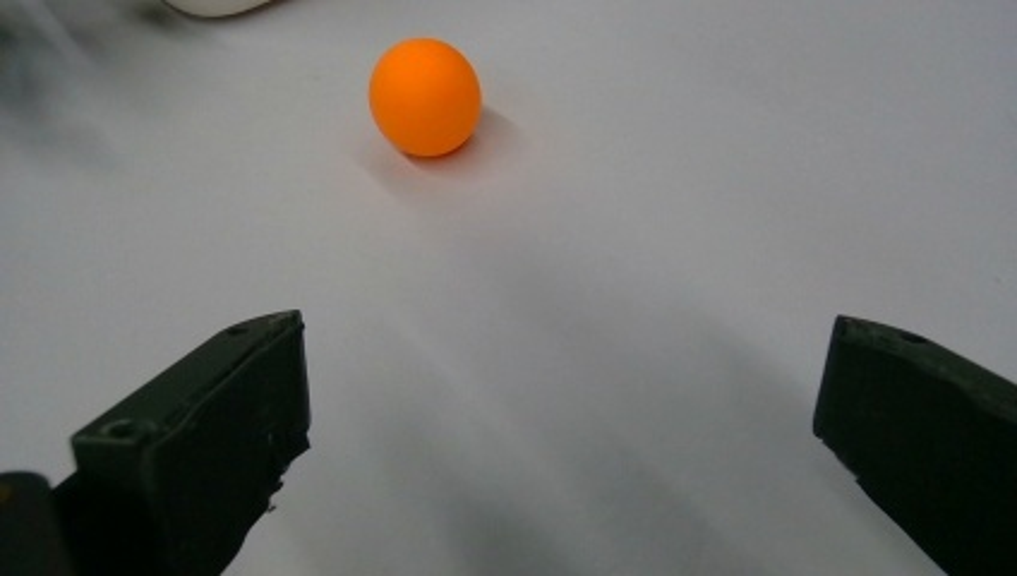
The camera is separated from the ball by 174 mm.
The width across the ball works out to 38 mm.
